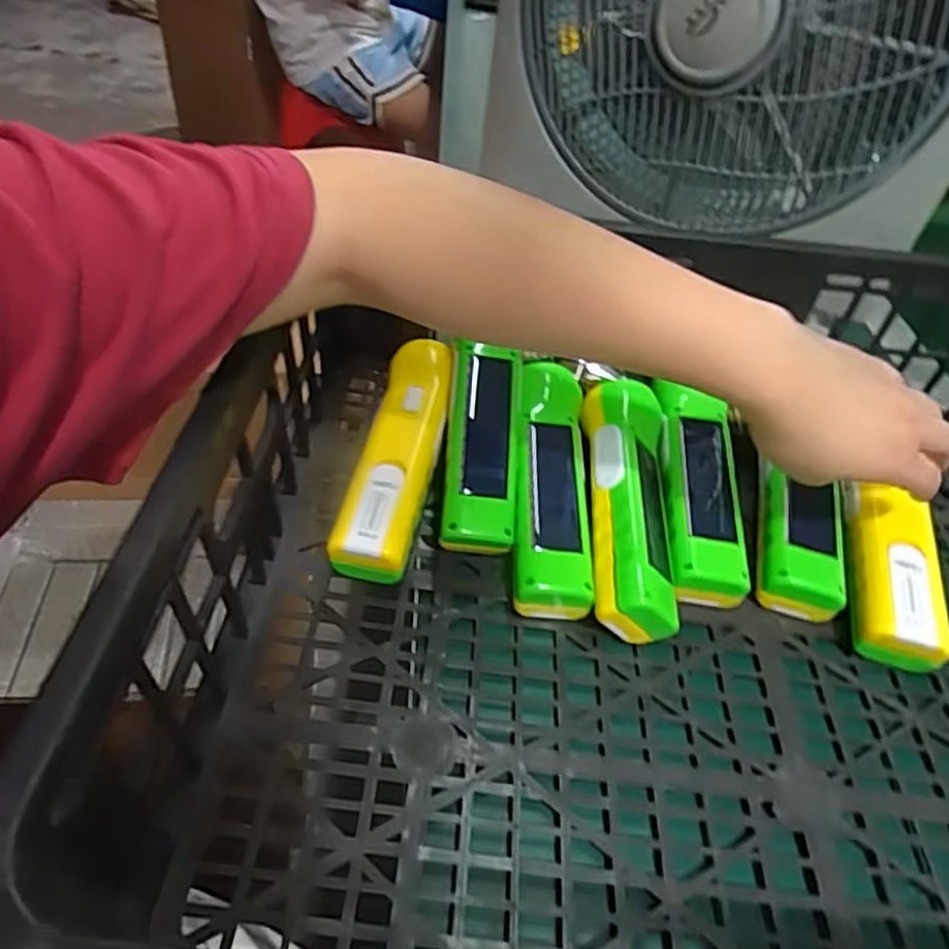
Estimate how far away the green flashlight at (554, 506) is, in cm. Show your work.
Opposite edges: (554, 361), (552, 619)
Real size ≈ 15.8 cm
Size in the image = √((554 − 552)² + (619 − 361)²) = 258 px
Focal length ≈ 670 px
Depth = focal length × real size ÷ size in the image = 670 × 15.8 ÷ 258 = 41.0 cm
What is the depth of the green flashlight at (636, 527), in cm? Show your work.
Opposite edges: (618, 377), (641, 645)
Real size ≈ 16.0 cm
Size in the image = √((641 − 618)² + (645 − 377)²) = 269 px
Depth = focal length × real size ÷ size in the image = 670 × 16.0 ÷ 269 = 39.9 cm
